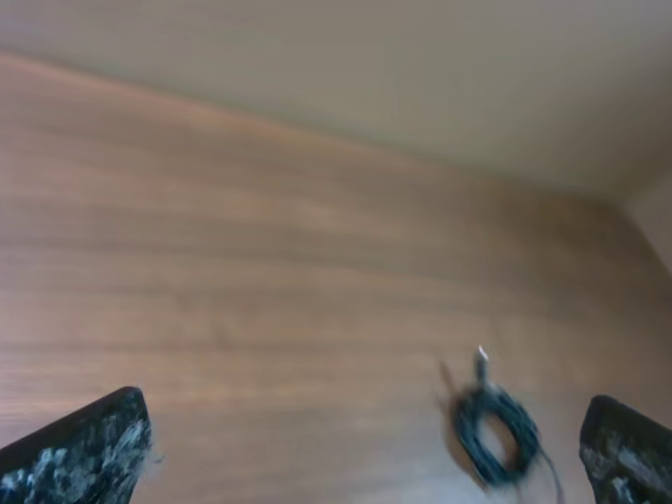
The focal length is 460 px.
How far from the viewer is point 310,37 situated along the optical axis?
0.540 metres

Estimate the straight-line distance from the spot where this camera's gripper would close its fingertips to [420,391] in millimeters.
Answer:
377

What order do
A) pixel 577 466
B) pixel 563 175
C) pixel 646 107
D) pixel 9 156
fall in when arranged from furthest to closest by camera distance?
pixel 563 175
pixel 646 107
pixel 577 466
pixel 9 156

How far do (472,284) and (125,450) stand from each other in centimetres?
53.6

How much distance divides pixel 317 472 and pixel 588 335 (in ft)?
1.513

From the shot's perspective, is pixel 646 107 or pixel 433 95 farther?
pixel 646 107

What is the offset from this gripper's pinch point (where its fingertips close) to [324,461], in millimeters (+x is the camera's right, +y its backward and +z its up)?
(-16, -276, -137)

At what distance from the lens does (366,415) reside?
16.11 inches

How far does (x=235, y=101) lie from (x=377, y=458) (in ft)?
1.493

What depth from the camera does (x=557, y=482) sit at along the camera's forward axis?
449mm

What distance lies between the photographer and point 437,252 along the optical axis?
0.590 meters

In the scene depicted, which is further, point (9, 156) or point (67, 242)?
point (9, 156)

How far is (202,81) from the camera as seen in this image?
0.567 meters

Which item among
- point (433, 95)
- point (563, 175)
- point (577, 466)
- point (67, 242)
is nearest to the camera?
point (67, 242)

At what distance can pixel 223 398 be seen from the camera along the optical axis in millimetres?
369

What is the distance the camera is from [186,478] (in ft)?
1.070

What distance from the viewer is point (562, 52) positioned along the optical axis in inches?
23.92

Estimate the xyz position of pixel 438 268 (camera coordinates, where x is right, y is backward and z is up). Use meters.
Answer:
(0.132, -0.572, -0.020)

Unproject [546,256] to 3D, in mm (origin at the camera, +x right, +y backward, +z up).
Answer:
(335, -695, -8)

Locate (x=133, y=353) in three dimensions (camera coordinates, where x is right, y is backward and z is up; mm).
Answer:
(-156, -363, -79)

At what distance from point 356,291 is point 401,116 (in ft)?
0.983

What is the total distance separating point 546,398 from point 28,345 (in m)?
0.509

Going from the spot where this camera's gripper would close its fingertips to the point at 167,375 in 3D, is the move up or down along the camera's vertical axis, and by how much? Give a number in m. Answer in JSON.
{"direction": "down", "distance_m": 0.062}

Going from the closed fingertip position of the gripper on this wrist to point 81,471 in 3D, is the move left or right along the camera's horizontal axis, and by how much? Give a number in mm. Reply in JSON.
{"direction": "left", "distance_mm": 49}

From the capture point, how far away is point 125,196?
44.6cm

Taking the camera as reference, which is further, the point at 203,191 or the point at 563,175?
the point at 563,175

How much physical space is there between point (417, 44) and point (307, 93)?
155 mm
